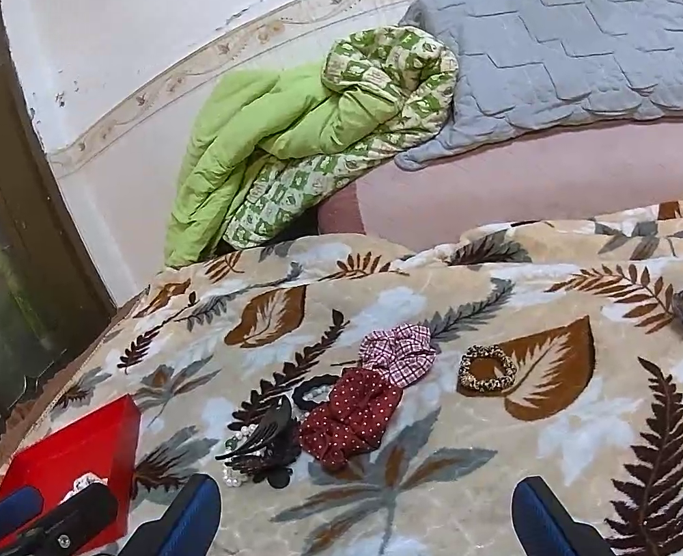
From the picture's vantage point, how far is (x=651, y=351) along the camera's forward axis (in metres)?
0.31

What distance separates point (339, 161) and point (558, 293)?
430mm

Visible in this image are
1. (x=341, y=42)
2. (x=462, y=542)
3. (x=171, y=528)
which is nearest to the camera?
(x=171, y=528)

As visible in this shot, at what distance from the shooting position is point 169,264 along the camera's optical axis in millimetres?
906

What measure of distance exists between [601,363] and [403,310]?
10.03 inches

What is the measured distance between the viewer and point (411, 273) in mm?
568

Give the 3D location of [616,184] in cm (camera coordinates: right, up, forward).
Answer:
(42.8, 17.3, 55.7)

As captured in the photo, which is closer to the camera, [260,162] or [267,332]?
[267,332]

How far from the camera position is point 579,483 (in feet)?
0.73

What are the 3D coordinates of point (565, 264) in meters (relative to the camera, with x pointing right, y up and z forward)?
(0.294, 0.029, 0.501)

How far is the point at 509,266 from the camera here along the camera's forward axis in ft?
1.77

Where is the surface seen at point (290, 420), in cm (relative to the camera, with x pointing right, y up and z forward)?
(-4.8, -13.1, 37.0)

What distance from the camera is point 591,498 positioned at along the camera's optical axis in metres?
0.21

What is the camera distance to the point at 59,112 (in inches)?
43.49

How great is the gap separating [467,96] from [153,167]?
893 millimetres

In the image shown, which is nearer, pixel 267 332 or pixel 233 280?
pixel 267 332

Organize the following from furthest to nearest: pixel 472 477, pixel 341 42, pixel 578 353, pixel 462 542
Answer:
pixel 341 42
pixel 578 353
pixel 472 477
pixel 462 542

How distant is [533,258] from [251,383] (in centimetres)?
41.5

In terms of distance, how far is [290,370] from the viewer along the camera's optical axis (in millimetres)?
489

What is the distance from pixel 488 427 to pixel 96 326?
50.69 inches

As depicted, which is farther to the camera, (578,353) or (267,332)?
(267,332)

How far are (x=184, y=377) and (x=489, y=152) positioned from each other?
0.58 meters

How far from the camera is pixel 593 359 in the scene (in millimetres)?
335
